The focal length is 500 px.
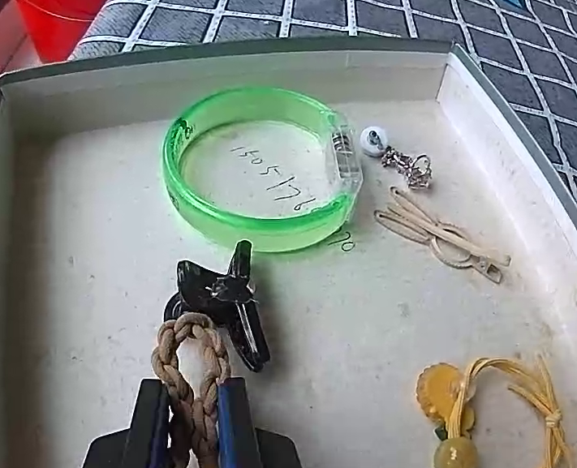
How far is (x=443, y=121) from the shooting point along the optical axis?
0.231 m

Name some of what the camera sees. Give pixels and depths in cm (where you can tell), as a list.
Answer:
- green bangle (256, 178)
- yellow hair tie (499, 432)
- black hair clip (227, 298): 14.3 cm
- braided brown bracelet (194, 360)
- small silver charm (396, 158): 21.0 cm
- beige rabbit clip (442, 234): 18.7 cm

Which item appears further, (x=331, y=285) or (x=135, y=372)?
(x=331, y=285)

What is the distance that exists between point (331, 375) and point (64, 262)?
0.321 feet

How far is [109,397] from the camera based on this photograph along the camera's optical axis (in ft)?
0.447

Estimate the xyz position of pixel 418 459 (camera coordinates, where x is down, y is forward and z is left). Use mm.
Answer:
(67, 138, -42)

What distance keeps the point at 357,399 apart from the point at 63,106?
6.31 inches

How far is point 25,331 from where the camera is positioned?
0.144m

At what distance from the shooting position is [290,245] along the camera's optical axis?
0.171 meters

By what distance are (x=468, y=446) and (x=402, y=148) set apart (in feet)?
0.428

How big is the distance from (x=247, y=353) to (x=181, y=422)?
33 mm

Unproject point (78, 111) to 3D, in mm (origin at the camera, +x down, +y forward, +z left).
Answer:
(-53, 193, 86)

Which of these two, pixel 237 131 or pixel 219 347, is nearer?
pixel 219 347

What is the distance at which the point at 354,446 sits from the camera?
0.138 meters

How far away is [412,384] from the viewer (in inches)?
6.00

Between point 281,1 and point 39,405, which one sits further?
point 281,1

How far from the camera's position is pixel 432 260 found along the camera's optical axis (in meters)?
0.182

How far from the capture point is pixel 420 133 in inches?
8.87
